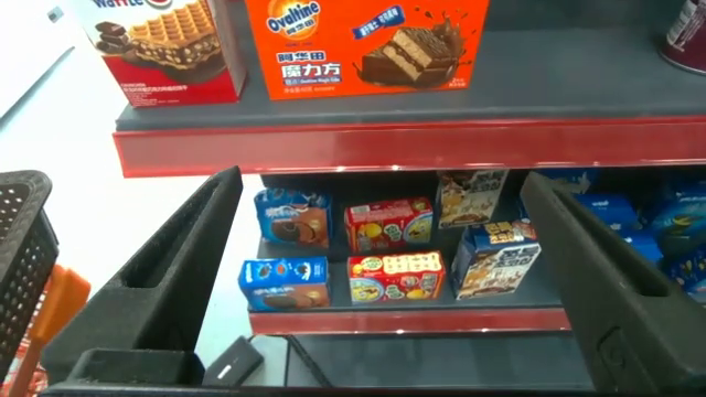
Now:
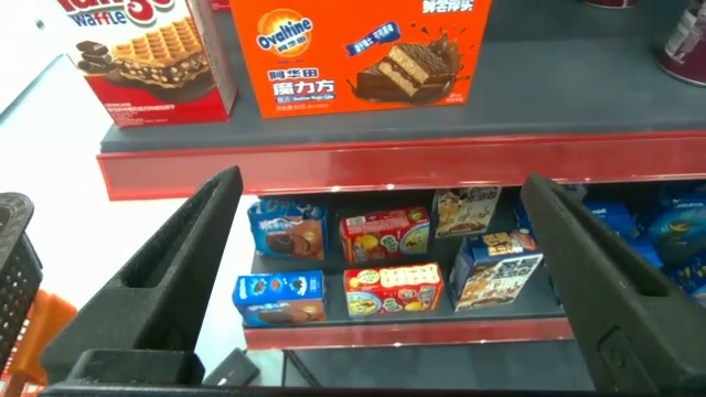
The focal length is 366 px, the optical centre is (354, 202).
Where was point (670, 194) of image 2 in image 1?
[673, 188]
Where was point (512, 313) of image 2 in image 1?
[513, 303]
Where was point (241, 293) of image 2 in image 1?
[246, 277]
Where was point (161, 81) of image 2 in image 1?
[175, 62]
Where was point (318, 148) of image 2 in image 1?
[324, 129]
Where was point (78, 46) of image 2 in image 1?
[97, 27]
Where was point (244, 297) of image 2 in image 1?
[250, 280]
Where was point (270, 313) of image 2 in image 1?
[275, 298]
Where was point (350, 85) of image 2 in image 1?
[355, 68]
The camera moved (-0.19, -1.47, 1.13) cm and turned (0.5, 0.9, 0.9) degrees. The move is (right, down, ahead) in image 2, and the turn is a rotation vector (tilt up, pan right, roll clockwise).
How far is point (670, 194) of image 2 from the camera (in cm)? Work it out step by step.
In image 1: (673, 188)
Lens distortion: small
With the camera's turn undone = (673, 188) rotated by (-0.5, -0.9, -0.9) degrees = (663, 186)
Shift in y = 186 − 194 = -8 px, too small to triangulate
Estimated depth ≈ 63.1 cm
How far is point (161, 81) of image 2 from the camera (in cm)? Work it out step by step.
In image 1: (175, 62)
Lens distortion: small
With the camera's turn undone = (175, 62) rotated by (-0.5, -0.9, -0.9) degrees = (166, 67)
Shift in y = 67 − 81 = -14 px
Pixels from centre = 67 − 202 = -135 px
Depth = (focal length × move down − pixels from centre × move ahead) ÷ shift = (366 × (-1.47) − (-135) × 1.13) ÷ (-14) = (-538.02 − (-152.55)) ÷ (-14) = -385.47 ÷ (-14) = 27.5 cm
